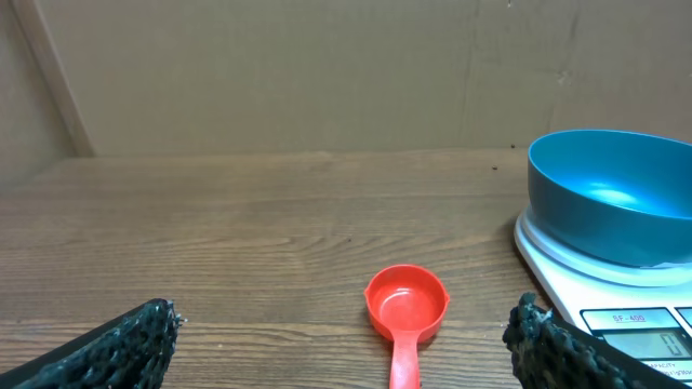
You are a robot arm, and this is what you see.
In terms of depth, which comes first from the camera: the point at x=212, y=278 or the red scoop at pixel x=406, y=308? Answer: The red scoop at pixel x=406, y=308
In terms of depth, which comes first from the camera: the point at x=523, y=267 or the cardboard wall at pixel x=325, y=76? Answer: The point at x=523, y=267
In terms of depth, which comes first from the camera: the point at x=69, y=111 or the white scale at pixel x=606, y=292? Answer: The white scale at pixel x=606, y=292
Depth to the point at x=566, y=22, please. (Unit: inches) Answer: 20.0 in
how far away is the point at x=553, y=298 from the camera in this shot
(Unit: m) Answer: 0.292 m
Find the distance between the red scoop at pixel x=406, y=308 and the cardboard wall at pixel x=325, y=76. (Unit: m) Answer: 0.392 m
